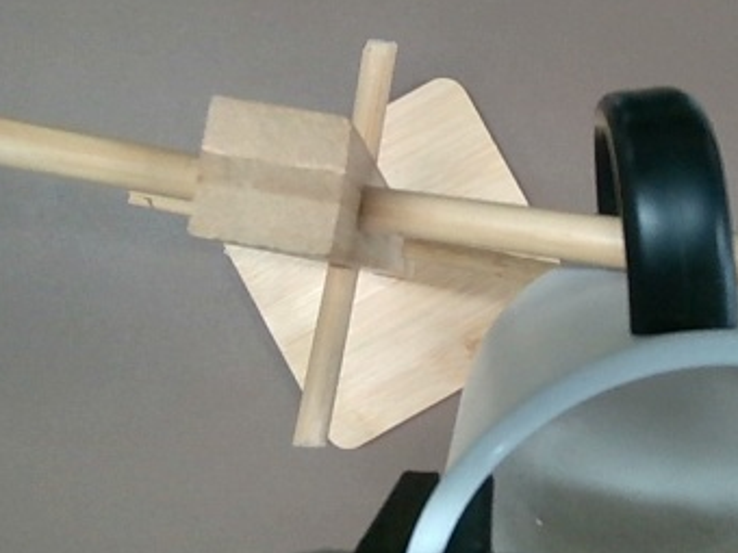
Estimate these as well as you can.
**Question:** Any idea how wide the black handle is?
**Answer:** 0.015 m

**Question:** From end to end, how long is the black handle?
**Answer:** Estimated 0.035 m.

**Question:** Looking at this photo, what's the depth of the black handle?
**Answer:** About 0.117 m.

